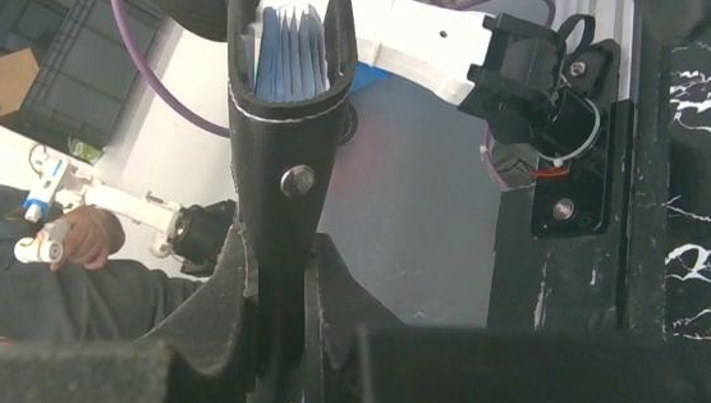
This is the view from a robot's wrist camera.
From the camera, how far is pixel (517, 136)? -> Around 48.5 centimetres
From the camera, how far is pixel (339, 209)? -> Around 84.0 centimetres
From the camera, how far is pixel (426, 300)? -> Around 61.4 centimetres
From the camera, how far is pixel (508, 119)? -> Around 46.9 centimetres
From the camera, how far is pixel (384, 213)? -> Around 74.3 centimetres
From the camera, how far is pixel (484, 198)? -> Around 60.8 centimetres
